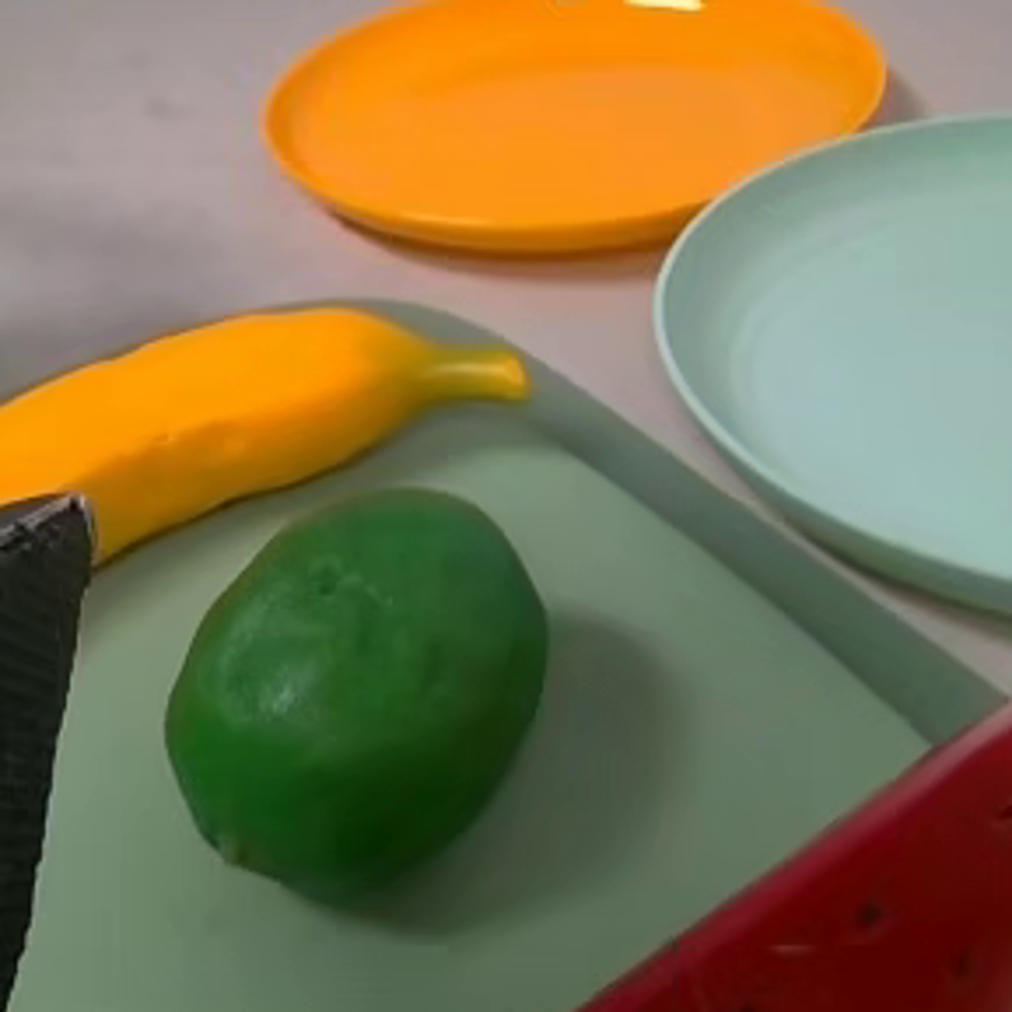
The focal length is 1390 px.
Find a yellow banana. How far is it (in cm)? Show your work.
Location: (232, 407)
Endpoints: (46, 381), (114, 550)
Apparent span = √((114 - 46)² + (550 - 381)²) = 182 px
Actual span ≈ 3.8 cm
Depth = focal length × actual span / apparent span = 1390 × 3.8 / 182 = 29.0 cm
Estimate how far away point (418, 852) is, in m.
0.217
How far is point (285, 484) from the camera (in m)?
0.302
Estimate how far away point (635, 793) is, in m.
0.230
